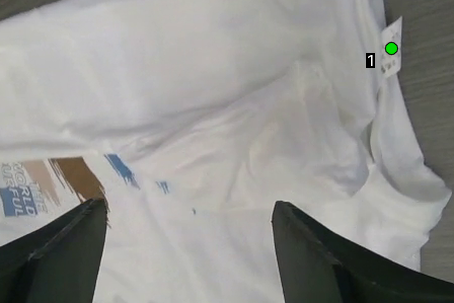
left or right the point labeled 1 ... right
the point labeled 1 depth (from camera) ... 22.7 centimeters
